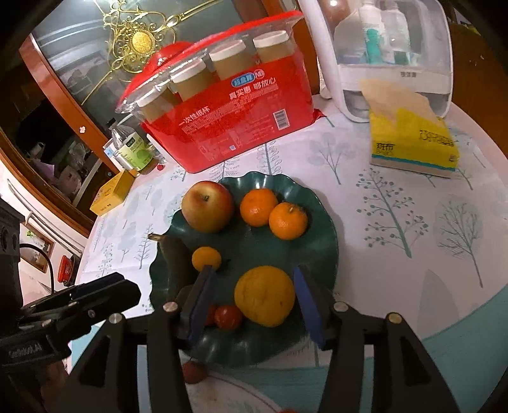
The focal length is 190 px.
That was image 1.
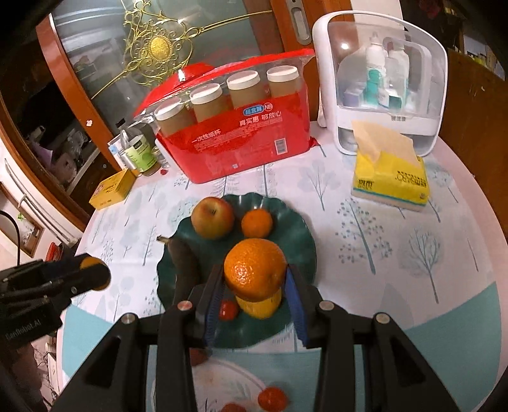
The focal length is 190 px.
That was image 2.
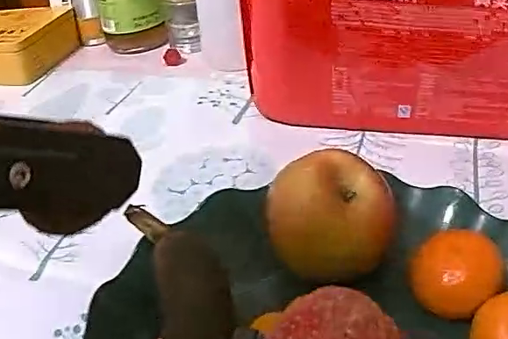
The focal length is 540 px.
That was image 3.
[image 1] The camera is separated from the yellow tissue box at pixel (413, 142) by 16.5 cm.
